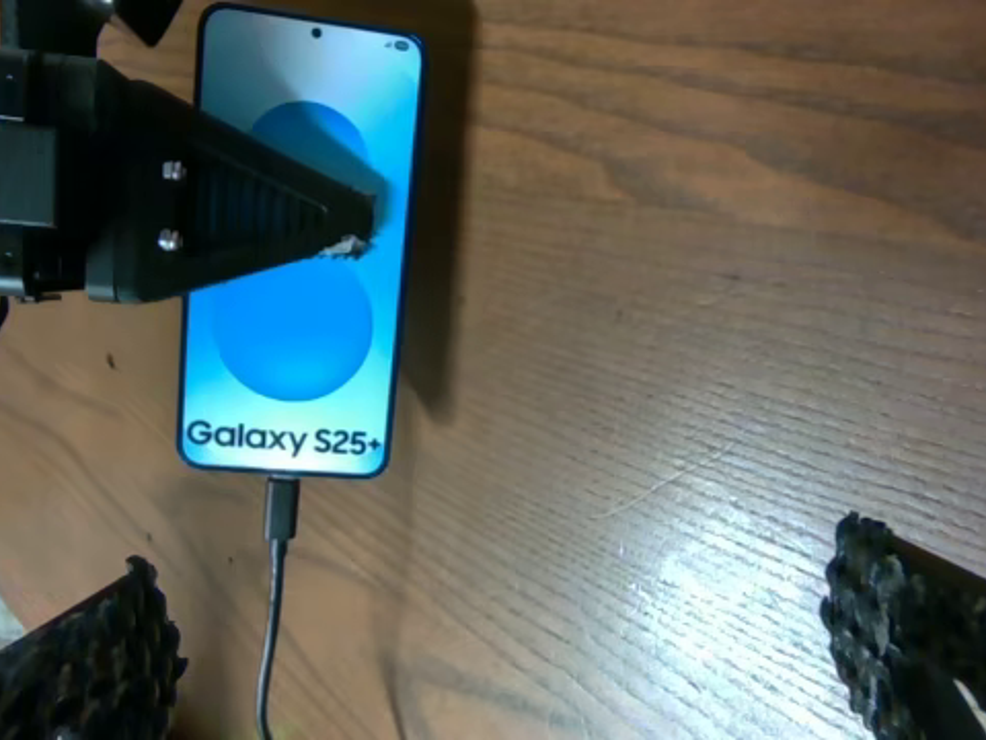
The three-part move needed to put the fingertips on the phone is 5.7 cm left, 6.6 cm up and 17.1 cm forward.
